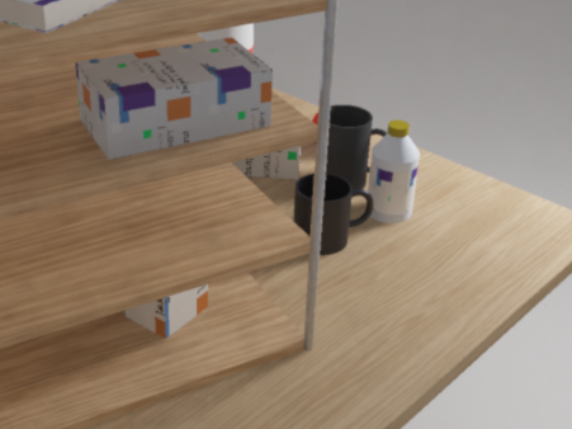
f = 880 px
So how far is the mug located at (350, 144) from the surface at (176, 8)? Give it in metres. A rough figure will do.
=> The direct distance between the mug located at (350, 144) and the surface at (176, 8) works out to 0.6 m.
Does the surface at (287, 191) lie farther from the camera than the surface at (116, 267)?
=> yep
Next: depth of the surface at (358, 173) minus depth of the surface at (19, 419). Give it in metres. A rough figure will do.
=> The camera's distance to the surface at (358, 173) is greater than its distance to the surface at (19, 419) by 0.4 m.
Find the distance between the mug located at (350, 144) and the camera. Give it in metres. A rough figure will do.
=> In this image, the depth of the mug located at (350, 144) is roughly 1.3 m.
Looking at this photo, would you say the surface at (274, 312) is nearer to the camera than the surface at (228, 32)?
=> yep
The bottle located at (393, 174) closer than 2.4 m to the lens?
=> yep
